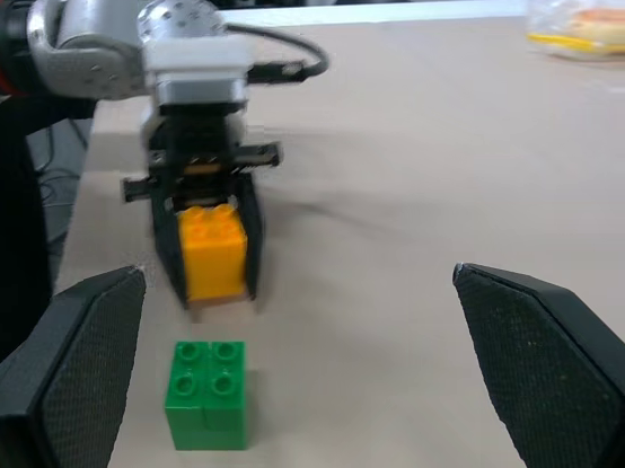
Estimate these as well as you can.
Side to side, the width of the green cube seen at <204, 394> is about 3.0 centimetres.
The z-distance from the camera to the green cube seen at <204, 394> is 16.9 centimetres.
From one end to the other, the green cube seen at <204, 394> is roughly 4.4 centimetres.
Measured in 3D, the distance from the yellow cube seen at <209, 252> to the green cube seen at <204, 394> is 7.8 centimetres.
